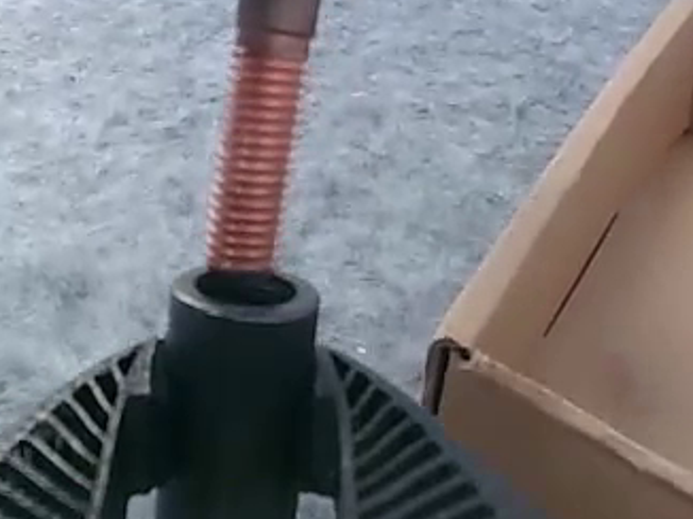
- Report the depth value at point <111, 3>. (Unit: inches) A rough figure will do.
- 12 inches
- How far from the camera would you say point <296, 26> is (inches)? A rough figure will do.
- 4 inches
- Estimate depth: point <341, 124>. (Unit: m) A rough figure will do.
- 0.27 meters
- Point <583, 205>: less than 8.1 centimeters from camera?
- no
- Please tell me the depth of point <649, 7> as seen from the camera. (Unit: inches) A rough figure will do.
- 13 inches
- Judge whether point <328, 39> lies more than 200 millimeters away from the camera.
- yes
